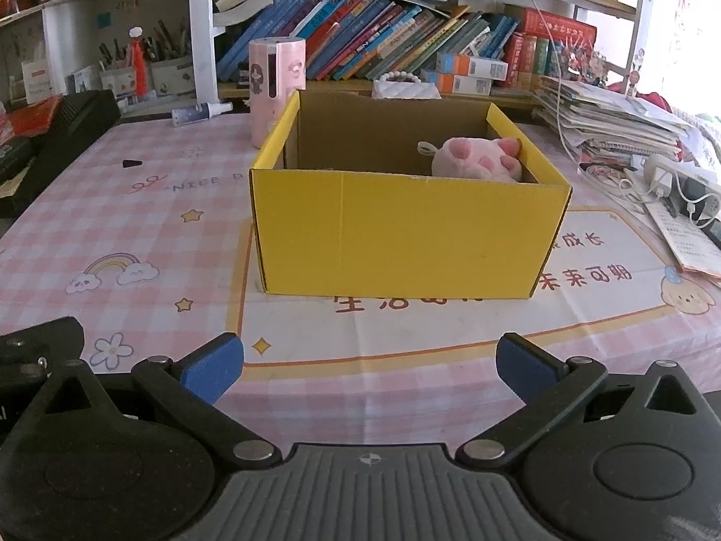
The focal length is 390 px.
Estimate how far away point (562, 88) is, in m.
0.632
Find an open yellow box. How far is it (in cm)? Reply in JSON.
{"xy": [408, 236], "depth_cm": 30.3}
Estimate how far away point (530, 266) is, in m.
0.323
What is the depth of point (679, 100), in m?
1.088
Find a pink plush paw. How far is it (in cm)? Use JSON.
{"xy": [482, 161], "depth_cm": 33.8}
